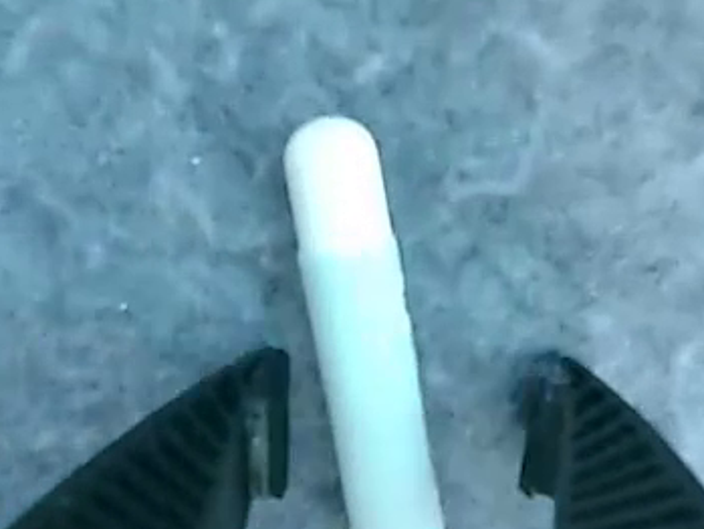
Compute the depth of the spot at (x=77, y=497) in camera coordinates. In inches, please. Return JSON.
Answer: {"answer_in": 3.8}
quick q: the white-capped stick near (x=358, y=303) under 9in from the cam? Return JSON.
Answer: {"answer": true}
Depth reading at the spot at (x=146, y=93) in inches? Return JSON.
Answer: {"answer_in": 4.2}
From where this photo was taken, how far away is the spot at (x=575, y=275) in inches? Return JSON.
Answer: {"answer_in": 4.5}
